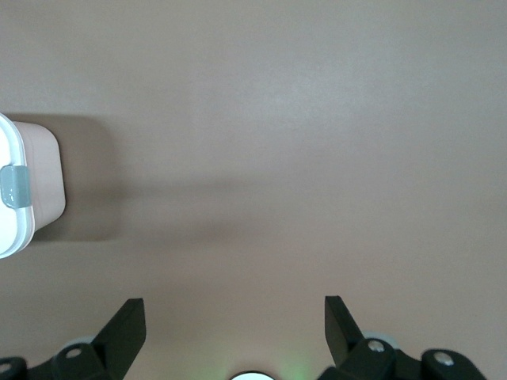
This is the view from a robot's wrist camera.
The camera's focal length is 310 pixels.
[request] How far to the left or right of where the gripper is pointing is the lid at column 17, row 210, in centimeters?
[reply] For the lid at column 17, row 210: 32.2 centimeters left.
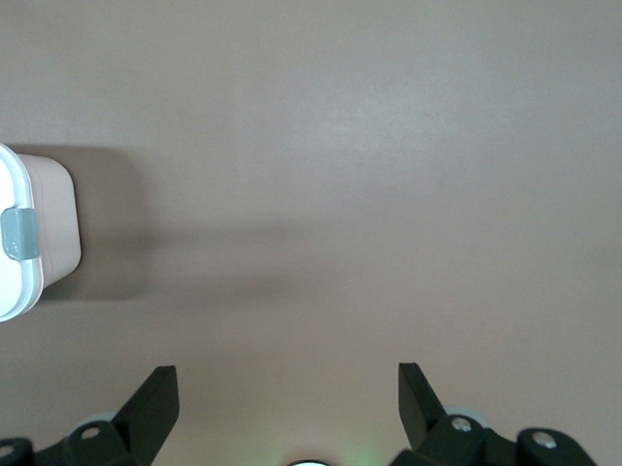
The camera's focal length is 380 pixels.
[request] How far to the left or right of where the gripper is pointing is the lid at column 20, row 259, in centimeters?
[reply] For the lid at column 20, row 259: 31.6 centimeters left.
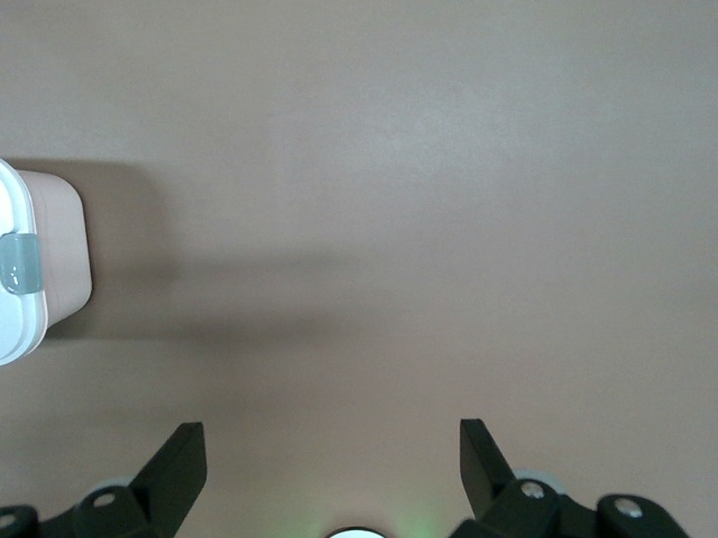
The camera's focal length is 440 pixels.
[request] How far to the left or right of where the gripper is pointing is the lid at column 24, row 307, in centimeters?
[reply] For the lid at column 24, row 307: 32.1 centimeters left.
